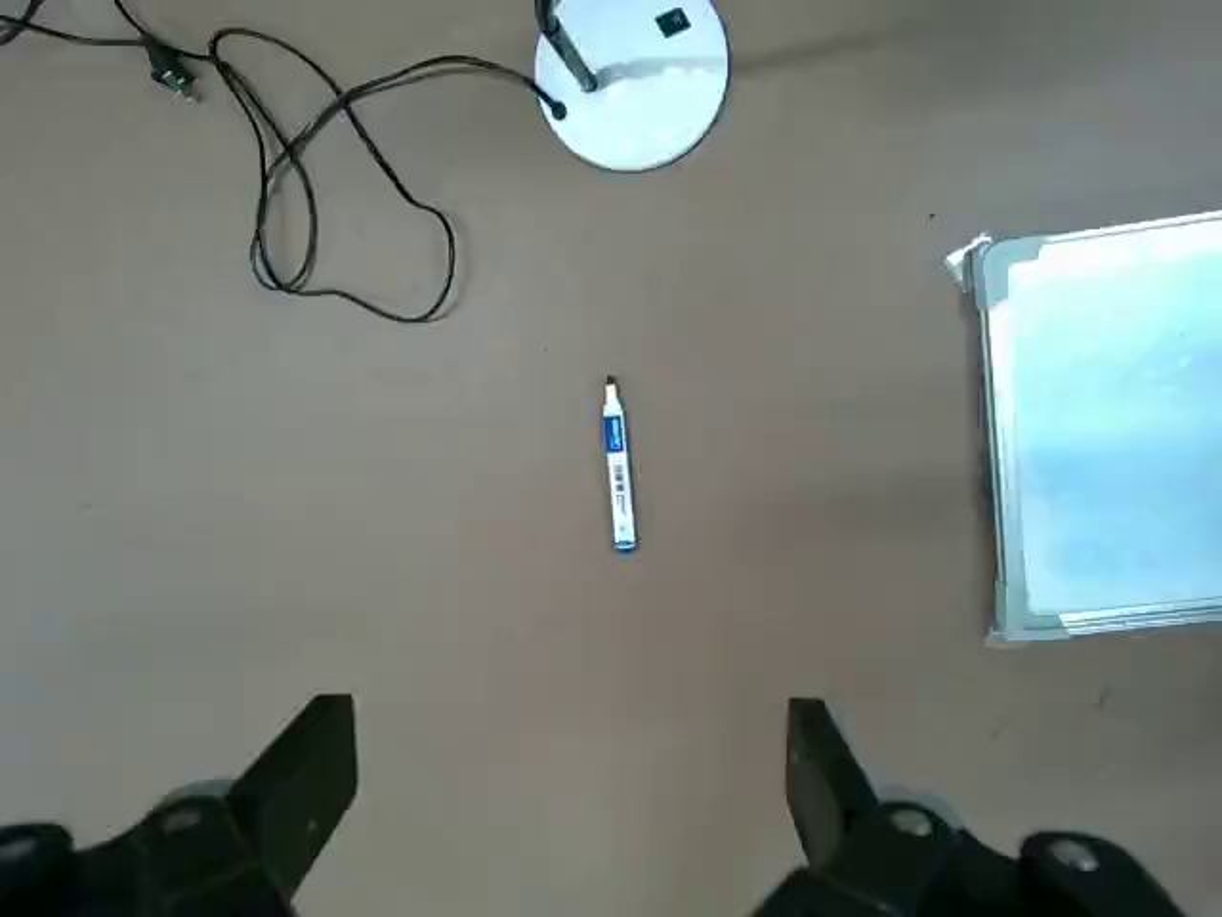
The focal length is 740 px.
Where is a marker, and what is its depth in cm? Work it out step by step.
Pixel: (615, 470)
Edge pixels: (609, 377), (625, 550)
Span in pixels = sqrt((625 - 609)^2 + (550 - 377)^2) = 174 px
True span ≈ 13.4 cm
Distance from the camera = focal length * true span / span in pixels = 740 * 13.4 / 174 = 57.0 cm
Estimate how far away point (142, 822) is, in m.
0.095
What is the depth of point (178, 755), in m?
0.652
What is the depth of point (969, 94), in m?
0.520
